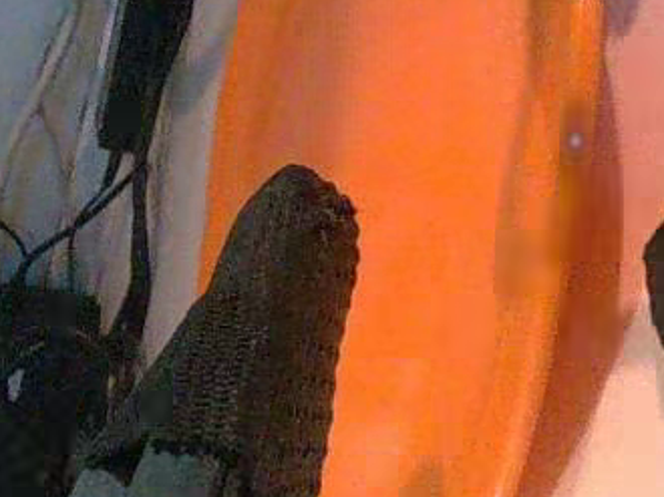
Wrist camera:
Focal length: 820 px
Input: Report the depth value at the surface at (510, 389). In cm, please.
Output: 11.8 centimeters
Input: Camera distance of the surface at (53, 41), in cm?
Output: 55.7 centimeters
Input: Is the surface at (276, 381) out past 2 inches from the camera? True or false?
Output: True
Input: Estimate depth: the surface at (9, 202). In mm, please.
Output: 617 millimeters
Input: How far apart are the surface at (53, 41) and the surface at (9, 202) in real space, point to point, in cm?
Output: 12.9 centimeters
